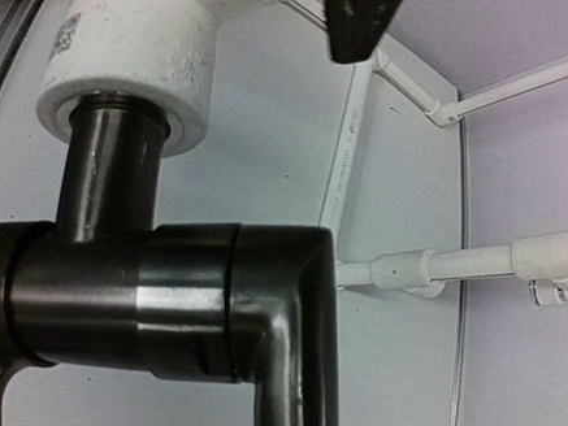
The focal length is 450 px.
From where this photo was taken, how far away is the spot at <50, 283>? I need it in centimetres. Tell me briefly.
That's 6.6 cm.

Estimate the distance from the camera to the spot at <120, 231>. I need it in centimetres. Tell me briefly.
Roughly 7.3 cm.

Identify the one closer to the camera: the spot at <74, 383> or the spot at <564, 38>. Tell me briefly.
Looks like the spot at <74, 383>.

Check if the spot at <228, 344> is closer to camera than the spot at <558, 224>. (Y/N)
Y.

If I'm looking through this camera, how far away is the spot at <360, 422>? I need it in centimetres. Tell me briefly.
52.0 cm, roughly.

